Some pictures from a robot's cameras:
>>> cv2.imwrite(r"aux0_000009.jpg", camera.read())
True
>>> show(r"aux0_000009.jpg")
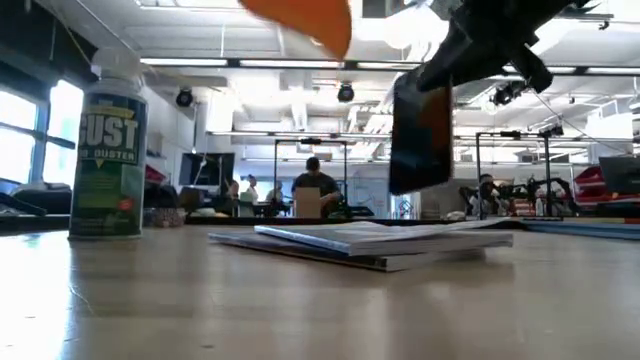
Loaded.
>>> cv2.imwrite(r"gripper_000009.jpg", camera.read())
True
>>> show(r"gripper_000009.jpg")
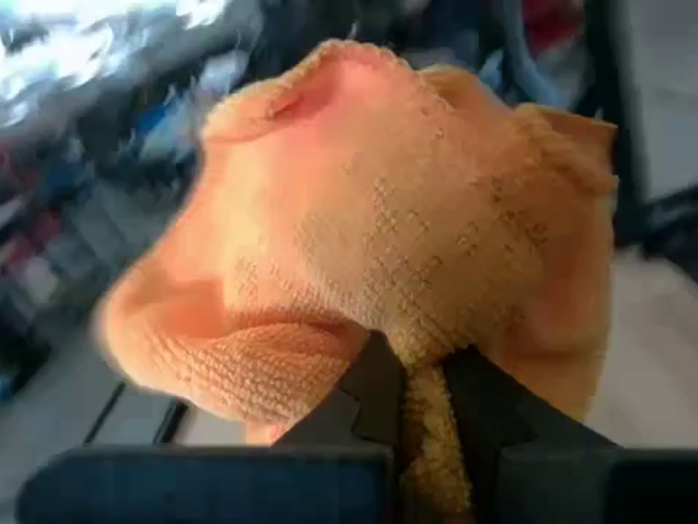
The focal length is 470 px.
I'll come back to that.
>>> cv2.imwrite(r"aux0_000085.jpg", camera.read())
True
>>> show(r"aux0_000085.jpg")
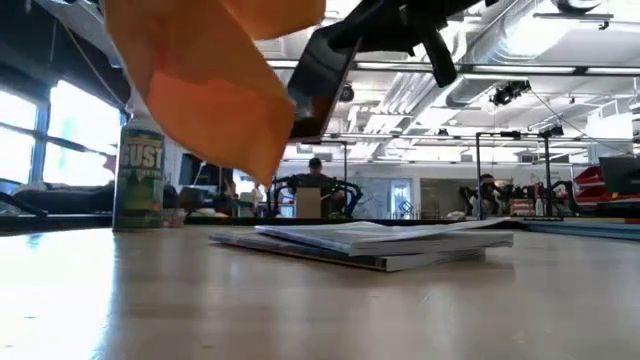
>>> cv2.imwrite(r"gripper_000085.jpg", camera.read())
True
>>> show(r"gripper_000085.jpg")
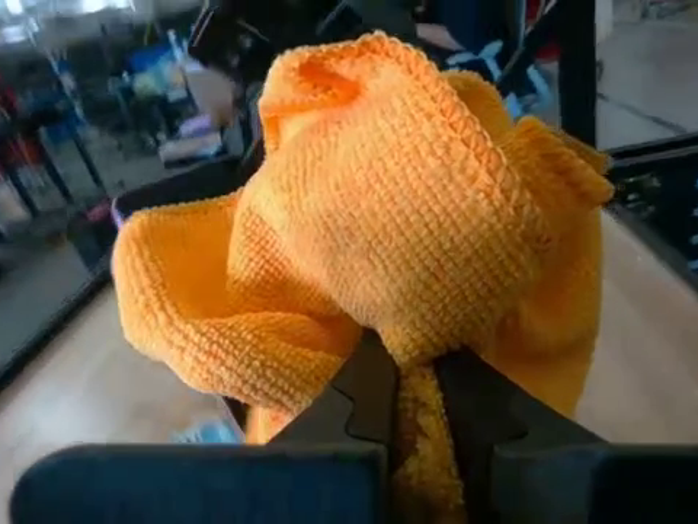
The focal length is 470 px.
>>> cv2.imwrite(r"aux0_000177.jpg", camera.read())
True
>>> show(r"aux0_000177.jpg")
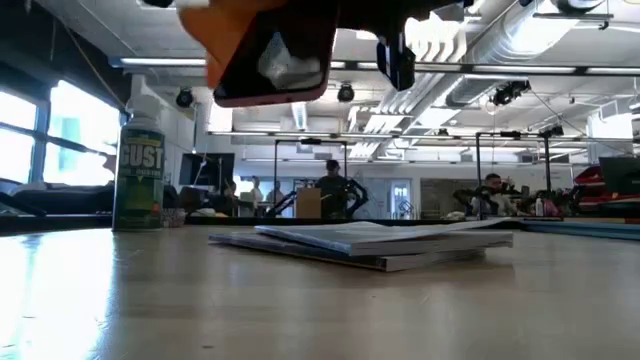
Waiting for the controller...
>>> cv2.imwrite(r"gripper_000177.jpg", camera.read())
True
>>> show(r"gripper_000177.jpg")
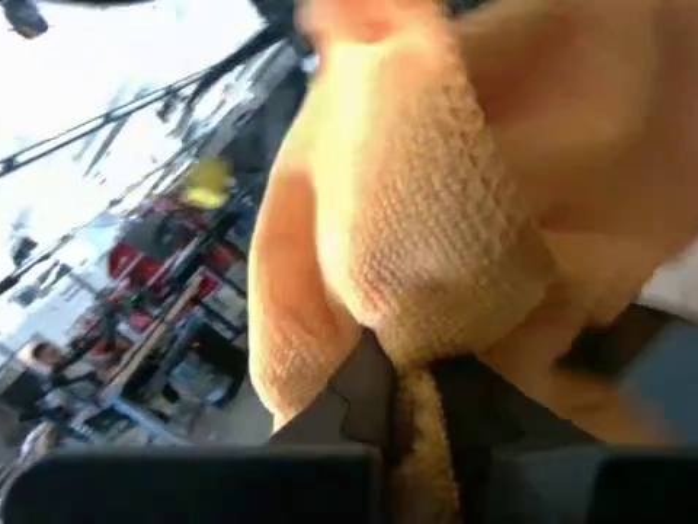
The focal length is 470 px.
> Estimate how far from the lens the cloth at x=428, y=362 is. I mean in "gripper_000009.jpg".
around 0.3 feet
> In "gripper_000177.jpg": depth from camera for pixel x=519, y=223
around 0.3 feet
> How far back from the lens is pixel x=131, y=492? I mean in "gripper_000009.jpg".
around 0.1 feet
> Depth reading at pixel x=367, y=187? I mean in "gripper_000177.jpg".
around 0.3 feet
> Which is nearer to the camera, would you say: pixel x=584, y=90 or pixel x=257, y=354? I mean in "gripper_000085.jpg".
pixel x=257, y=354
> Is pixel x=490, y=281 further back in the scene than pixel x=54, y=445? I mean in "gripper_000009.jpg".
no
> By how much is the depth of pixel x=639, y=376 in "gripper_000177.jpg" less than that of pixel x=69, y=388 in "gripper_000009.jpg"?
9.2 feet
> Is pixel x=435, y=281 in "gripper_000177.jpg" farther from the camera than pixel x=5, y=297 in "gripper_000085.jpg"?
no
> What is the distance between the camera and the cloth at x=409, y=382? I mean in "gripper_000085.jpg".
around 0.3 feet
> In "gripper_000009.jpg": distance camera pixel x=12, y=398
around 11.0 feet
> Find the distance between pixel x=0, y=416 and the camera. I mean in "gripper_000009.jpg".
around 10.4 feet
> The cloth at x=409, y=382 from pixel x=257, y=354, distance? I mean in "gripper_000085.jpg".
around 0.1 feet
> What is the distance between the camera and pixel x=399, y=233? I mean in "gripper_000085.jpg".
around 0.3 feet
